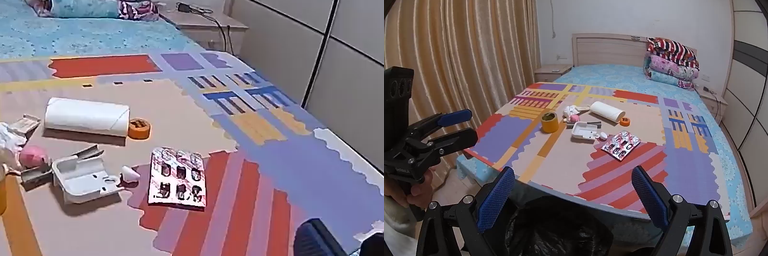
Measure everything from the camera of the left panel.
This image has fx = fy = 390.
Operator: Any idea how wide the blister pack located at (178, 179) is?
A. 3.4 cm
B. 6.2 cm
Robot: B.
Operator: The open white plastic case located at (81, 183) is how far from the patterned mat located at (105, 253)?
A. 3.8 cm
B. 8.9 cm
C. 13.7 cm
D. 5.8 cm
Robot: B.
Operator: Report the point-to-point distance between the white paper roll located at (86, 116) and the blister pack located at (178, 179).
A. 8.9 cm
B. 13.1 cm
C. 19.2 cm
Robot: B.
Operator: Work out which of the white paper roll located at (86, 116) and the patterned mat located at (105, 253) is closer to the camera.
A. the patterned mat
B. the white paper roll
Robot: A.
